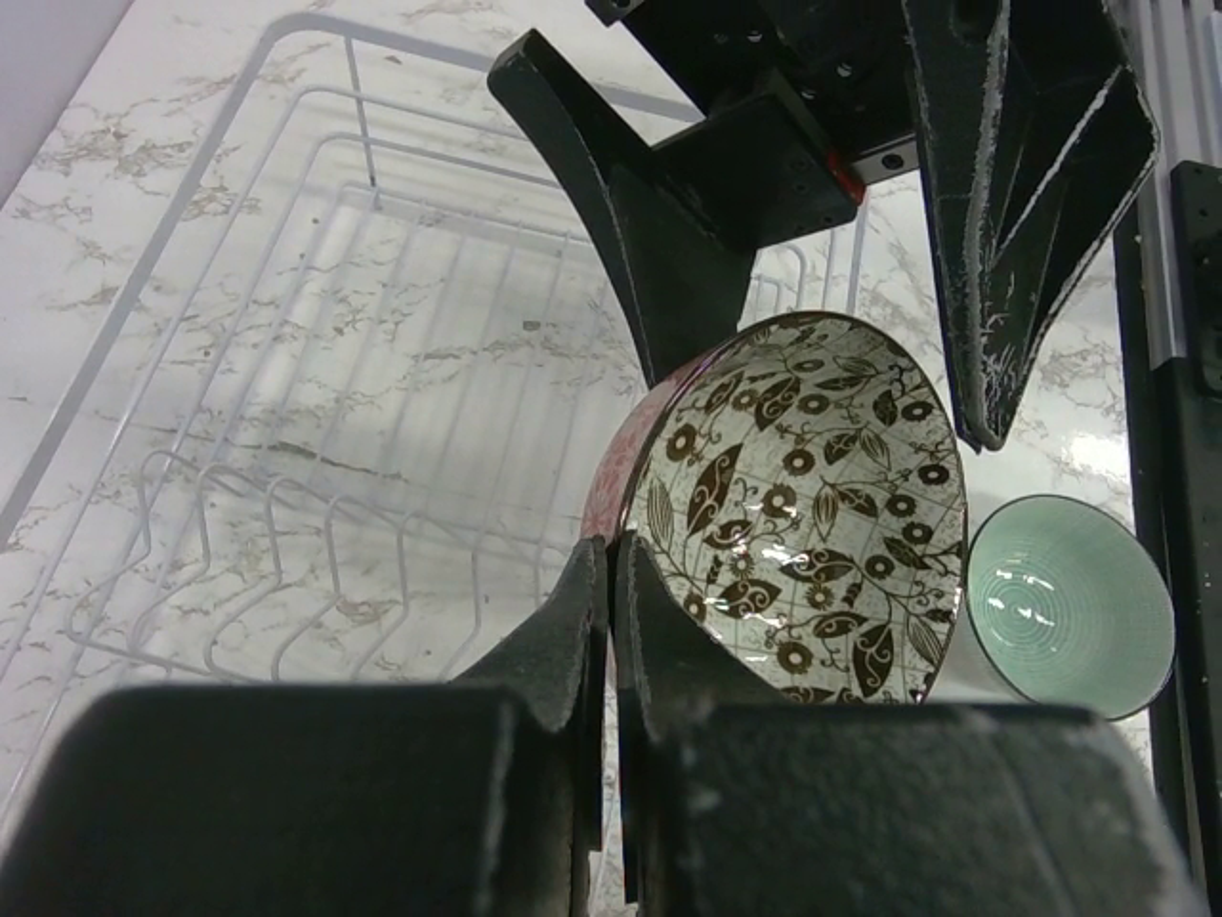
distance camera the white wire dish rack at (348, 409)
About 41.6 cm.
